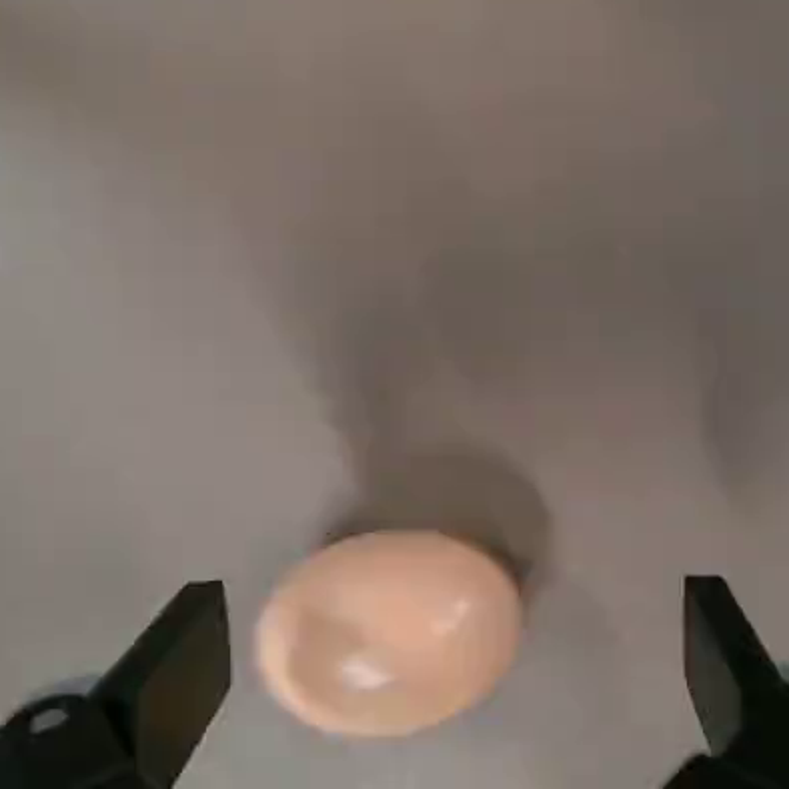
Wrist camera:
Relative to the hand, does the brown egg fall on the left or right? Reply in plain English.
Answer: In the photo, the brown egg is found to the left of the gripper.
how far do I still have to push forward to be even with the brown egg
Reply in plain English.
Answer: The gripper's remaining advance to be level with the brown egg is 0.7 cm.
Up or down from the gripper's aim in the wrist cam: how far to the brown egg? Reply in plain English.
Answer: To line the gripper up with the brown egg in its own frame, it must move 1.5 cm down.
